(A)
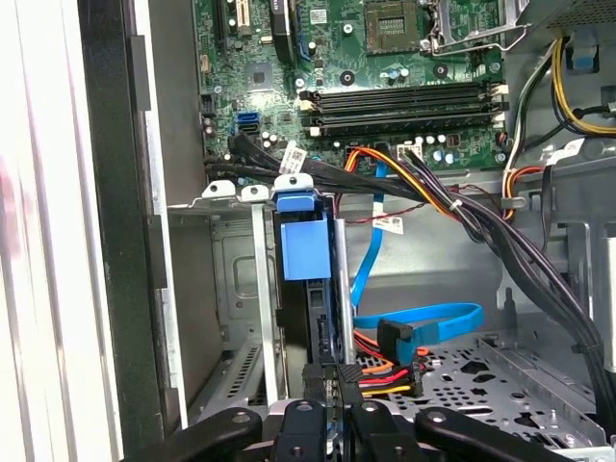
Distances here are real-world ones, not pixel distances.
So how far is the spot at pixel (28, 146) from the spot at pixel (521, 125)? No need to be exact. Measured in 3D, the distance from the spot at pixel (28, 146) to the spot at pixel (521, 125) is 42 centimeters.
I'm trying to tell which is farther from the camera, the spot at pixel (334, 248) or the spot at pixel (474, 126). Looking at the spot at pixel (334, 248) and the spot at pixel (474, 126), the one further back is the spot at pixel (474, 126).
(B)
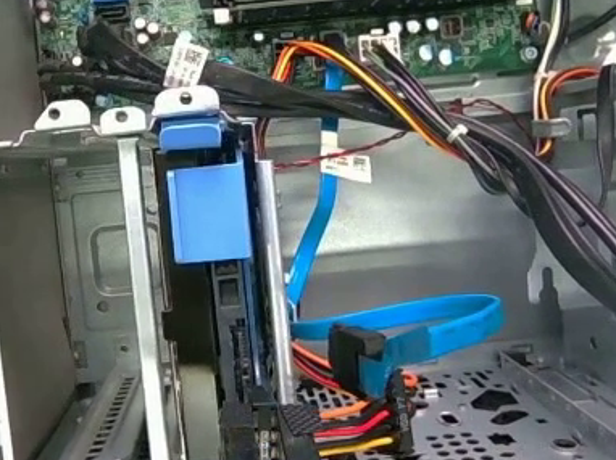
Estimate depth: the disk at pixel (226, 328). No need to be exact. The disk at pixel (226, 328) has a depth from the camera of 18 centimeters.
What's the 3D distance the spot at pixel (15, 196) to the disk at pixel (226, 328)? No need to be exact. The distance from the spot at pixel (15, 196) to the disk at pixel (226, 328) is 12 centimeters.
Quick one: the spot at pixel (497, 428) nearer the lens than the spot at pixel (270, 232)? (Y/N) N.
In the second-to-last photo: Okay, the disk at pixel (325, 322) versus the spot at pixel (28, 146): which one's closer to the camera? Measured from the camera, the closer of the disk at pixel (325, 322) and the spot at pixel (28, 146) is the disk at pixel (325, 322).
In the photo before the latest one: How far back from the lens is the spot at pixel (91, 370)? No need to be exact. Measured from the camera, the spot at pixel (91, 370) is 34 centimeters away.
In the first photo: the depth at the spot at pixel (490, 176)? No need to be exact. The depth of the spot at pixel (490, 176) is 32 centimeters.
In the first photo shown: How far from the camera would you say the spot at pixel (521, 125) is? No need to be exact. The spot at pixel (521, 125) appears at a camera distance of 30 centimeters.
